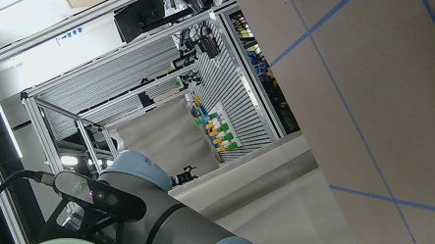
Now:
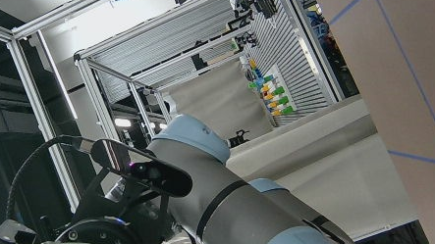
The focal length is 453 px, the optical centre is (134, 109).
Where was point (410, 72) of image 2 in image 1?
[347, 111]
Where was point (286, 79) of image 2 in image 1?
[230, 116]
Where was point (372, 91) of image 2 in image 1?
[312, 127]
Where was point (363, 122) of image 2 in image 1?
[305, 158]
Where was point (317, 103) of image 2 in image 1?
[261, 139]
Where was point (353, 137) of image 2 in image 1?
[296, 172]
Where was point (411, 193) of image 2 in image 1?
[352, 226]
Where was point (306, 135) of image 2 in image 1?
[252, 171]
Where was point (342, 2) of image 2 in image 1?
[282, 45]
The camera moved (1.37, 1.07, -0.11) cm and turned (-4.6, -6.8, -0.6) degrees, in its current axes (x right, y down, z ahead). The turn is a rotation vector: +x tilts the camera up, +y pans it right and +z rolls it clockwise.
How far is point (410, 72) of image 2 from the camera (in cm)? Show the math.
In image 1: (347, 111)
Lens distortion: small
With the camera's turn undone = (347, 111) rotated by (4.6, 6.8, 0.6) degrees = (418, 76)
Parallax in x = 418 - 410 = 8 px, too small to triangulate
Depth by eye ~ 93.0 cm
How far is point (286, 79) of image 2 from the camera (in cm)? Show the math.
In image 1: (230, 116)
Lens distortion: small
With the camera's turn undone = (230, 116) rotated by (4.6, 6.8, 0.6) degrees = (288, 81)
Parallax in x = 288 - 286 = 2 px, too small to triangulate
Depth by eye ~ 268.0 cm
